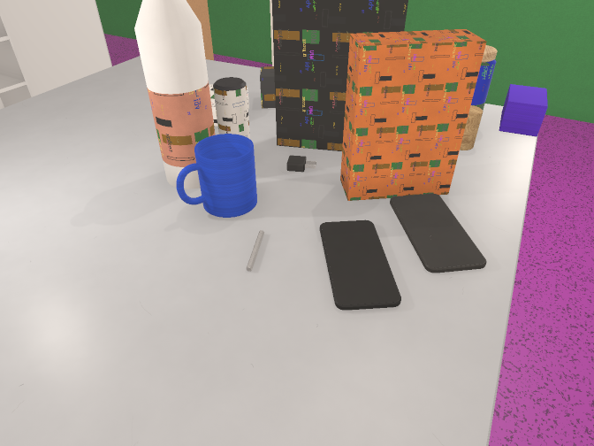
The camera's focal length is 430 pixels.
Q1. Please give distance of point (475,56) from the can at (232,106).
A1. About 35.6 cm.

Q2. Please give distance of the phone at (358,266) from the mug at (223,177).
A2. About 21.6 cm.

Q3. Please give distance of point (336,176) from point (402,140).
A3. About 14.2 cm.

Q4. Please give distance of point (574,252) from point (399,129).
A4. About 145.2 cm.

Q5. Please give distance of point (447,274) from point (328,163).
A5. About 30.4 cm.

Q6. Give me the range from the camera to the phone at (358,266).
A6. About 53.0 cm.

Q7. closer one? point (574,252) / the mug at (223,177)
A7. The mug at (223,177).

